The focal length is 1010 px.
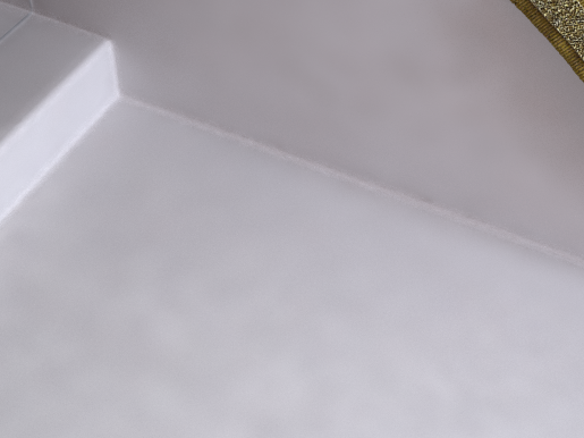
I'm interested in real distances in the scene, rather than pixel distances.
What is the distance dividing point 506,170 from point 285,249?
0.36 m

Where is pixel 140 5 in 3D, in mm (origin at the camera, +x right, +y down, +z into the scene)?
(-248, -350, 1633)

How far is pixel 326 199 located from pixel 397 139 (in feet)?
0.54

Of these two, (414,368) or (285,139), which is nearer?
(414,368)

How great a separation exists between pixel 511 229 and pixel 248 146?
0.47 metres

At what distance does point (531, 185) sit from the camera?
4.97ft

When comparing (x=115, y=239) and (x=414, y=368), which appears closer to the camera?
(x=414, y=368)

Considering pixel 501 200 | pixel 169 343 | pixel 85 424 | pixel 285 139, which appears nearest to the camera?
pixel 85 424

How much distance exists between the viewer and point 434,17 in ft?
4.53

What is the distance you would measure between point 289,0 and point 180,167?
0.37 m

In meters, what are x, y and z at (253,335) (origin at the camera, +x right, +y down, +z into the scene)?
(-0.06, 0.17, 1.47)

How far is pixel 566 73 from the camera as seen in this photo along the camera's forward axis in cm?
135

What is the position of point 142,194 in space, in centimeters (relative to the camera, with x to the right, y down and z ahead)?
(-25, -4, 166)

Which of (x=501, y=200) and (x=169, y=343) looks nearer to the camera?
(x=169, y=343)

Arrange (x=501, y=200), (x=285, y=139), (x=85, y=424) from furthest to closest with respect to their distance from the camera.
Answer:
(x=285, y=139) > (x=501, y=200) > (x=85, y=424)

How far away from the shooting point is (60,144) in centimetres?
170

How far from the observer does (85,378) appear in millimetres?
1422

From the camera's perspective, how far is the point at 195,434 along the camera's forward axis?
1365 millimetres

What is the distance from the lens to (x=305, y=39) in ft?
4.98

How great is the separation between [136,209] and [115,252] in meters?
0.09

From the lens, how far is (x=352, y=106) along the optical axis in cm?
157

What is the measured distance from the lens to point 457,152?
5.05ft

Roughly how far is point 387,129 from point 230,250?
31 cm
